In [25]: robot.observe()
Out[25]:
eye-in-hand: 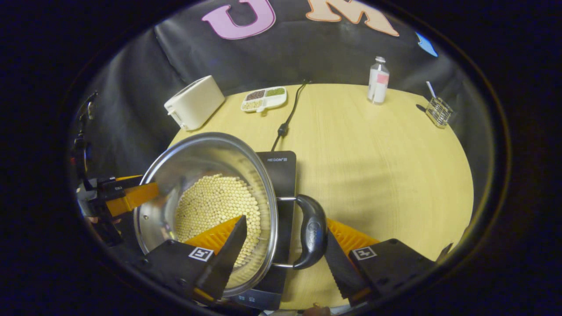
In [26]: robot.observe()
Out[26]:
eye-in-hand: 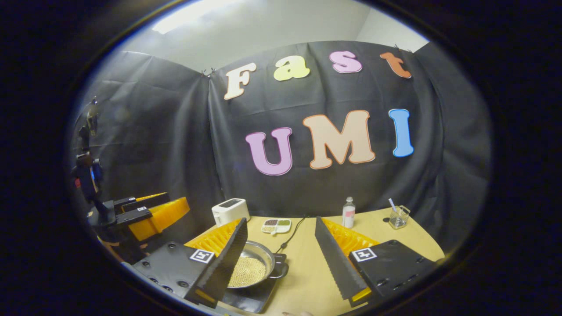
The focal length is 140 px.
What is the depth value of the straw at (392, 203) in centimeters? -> 50.8
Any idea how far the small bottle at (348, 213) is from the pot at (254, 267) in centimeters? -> 48.1
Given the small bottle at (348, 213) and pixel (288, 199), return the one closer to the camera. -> small bottle at (348, 213)
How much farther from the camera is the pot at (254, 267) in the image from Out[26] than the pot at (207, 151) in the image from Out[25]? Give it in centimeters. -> 12.0
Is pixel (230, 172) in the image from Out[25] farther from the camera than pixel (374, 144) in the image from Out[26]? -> no
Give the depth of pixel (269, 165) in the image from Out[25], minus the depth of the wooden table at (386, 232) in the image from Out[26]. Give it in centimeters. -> -21.4
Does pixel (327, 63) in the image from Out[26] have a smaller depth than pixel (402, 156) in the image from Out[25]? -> no
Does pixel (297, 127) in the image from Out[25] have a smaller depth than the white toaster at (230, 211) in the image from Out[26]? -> yes
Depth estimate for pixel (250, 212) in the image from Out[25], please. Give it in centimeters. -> 17.8
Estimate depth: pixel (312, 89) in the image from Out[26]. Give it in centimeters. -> 70.5
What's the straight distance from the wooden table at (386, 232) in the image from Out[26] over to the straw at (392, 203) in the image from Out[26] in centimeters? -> 16.3
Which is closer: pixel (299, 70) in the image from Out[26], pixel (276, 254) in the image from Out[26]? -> pixel (276, 254) in the image from Out[26]
